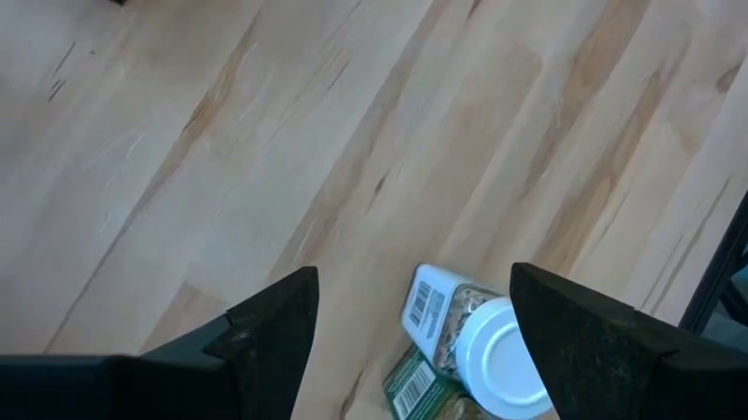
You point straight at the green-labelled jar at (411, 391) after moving 0.4 inches right and 4.2 inches down.
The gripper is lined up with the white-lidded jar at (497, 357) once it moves 1.4 inches right and 1.8 inches down.
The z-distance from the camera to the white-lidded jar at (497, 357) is 5.7 inches.
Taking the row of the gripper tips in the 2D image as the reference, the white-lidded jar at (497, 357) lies below it.
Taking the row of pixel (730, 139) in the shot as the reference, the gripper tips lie below it.
